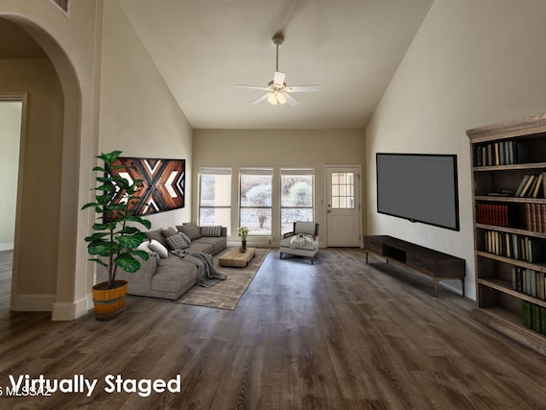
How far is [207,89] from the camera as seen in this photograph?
5216mm

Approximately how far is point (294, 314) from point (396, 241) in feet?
8.75

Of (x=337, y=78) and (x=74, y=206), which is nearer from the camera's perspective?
(x=74, y=206)

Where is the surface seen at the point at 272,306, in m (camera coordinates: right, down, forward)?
(-0.01, 1.18, 2.75)

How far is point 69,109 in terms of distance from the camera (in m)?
2.54

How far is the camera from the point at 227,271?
410 cm

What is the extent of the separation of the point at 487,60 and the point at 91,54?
450cm

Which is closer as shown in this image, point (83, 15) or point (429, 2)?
point (83, 15)

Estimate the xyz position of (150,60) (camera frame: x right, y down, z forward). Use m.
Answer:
(-2.25, -2.65, 4.37)

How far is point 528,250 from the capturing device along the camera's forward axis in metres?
2.08

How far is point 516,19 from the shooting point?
233 cm

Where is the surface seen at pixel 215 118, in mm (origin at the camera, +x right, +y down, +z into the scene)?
(-1508, -2252, 6228)

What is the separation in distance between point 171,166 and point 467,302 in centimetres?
556

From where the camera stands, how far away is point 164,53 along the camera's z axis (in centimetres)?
432

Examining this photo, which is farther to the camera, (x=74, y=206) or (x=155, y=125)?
(x=155, y=125)

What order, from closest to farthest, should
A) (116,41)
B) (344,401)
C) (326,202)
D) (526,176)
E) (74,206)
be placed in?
(344,401) < (526,176) < (74,206) < (116,41) < (326,202)

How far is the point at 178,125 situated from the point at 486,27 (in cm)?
553

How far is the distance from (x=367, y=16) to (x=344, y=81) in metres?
1.36

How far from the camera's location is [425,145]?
3.81 metres

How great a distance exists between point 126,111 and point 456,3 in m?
4.77

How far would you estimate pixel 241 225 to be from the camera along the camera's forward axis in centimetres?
666

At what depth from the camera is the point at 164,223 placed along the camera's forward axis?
502 centimetres

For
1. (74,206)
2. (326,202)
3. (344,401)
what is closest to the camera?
(344,401)
